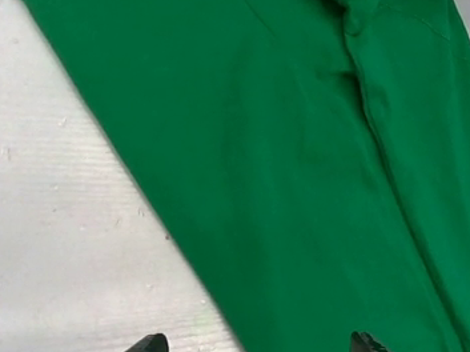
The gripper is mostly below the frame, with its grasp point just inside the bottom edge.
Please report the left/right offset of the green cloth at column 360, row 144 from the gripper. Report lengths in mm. 51 mm to the right
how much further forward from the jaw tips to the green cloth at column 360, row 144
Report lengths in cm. Approx. 16.9 cm
